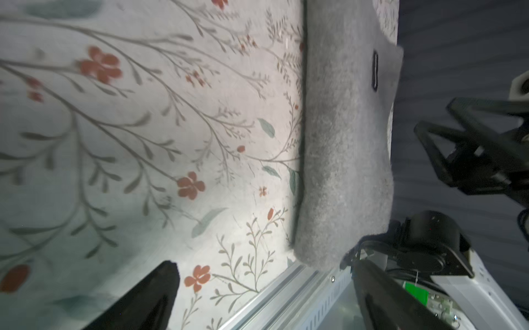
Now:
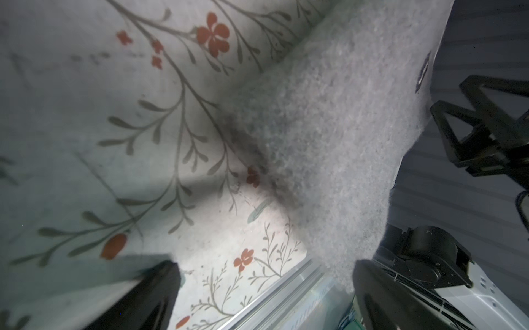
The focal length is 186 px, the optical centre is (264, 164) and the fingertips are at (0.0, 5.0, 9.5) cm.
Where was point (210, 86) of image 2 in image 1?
[106, 109]
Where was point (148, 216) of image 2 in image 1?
[55, 242]
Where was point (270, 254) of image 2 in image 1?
[234, 268]
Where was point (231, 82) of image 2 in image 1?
[131, 102]
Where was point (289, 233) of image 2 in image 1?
[254, 243]
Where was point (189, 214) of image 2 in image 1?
[109, 235]
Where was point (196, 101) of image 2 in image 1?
[93, 126]
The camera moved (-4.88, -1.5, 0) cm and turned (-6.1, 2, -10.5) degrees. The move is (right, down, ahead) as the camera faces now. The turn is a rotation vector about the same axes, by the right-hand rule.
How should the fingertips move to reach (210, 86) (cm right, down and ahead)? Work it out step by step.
Same point in image 1: (106, 109)
Lens distortion: small
Corrected for the turn = (106, 109) rotated by (6.1, -2, 10.5) degrees = (102, 53)
Shift in x = 102 - 210 = -108 px
Pixels from centre = 102 - 264 = -162 px
Depth = (focal length · move right - pixels from centre · move ahead) / shift = (186 · (-4.88) - (-162) · 0) / (-108) = (-907.68 - 0) / (-108) = -907.68 / (-108) = 8.4 cm
Right of the camera ≈ -2.5 cm
Down from the camera ≈ -3.3 cm
Offset = (right, down, depth) - fingertips = (-2.5, -3.3, 8.4) - (0.0, 5.0, 9.5) = (-2.5, -8.3, -1.1) cm
Would the fingertips close on that exact spot? no
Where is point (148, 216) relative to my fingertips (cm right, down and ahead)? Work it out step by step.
Same point in image 1: (55, 242)
Lens distortion: small
Corrected for the turn = (55, 242) rotated by (6.1, -2, 10.5) degrees = (37, 183)
Shift in x = 37 - 148 = -111 px
Pixels from centre = 37 - 264 = -227 px
Depth = (focal length · move right - pixels from centre · move ahead) / shift = (186 · (-4.88) - (-227) · 0) / (-111) = (-907.68 - 0) / (-111) = -907.68 / (-111) = 8.2 cm
Right of the camera = (x - centre x) · depth / focal length = (148 - 264) · 8.2 / 186 = -5.1 cm
Down from the camera = (y - centre y) · depth / focal length = (216 - 164) · 8.2 / 186 = 2.3 cm
Offset = (right, down, depth) - fingertips = (-5.1, 2.3, 8.2) - (0.0, 5.0, 9.5) = (-5.1, -2.7, -1.3) cm
Would the fingertips close on that exact spot? no
